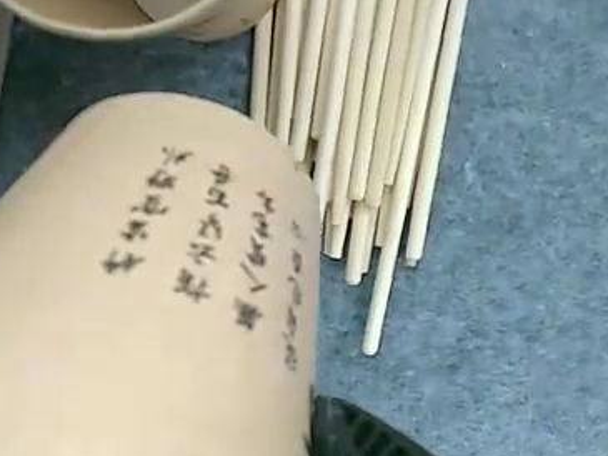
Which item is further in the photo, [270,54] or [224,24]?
[270,54]

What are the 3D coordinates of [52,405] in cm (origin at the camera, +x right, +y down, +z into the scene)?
(-2.7, 1.9, 8.3)

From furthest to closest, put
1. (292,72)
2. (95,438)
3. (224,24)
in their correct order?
1. (292,72)
2. (224,24)
3. (95,438)

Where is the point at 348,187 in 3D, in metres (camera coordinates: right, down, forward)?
(0.015, -0.013, 0.249)

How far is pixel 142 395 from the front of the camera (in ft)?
0.291

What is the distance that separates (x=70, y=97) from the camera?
257 mm

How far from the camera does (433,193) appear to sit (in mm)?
262

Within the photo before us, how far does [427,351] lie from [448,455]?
1.60 inches

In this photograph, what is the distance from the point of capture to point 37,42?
25.5 centimetres

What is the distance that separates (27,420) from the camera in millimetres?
81

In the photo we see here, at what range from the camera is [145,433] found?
0.278 feet

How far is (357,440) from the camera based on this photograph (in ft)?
0.376

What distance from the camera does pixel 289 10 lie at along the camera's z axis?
0.808 feet

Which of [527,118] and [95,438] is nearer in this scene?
[95,438]

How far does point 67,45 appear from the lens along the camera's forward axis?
25.5 cm

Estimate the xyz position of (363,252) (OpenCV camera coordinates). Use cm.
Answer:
(2.0, 0.8, 25.6)

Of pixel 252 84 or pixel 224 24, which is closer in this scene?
pixel 224 24

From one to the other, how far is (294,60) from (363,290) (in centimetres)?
8.2

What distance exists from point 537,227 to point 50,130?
6.64 inches

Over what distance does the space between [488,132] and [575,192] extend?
0.125ft

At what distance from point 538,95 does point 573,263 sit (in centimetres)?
6.1

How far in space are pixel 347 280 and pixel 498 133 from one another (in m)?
0.073

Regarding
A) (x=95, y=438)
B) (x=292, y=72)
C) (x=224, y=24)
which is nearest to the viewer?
(x=95, y=438)
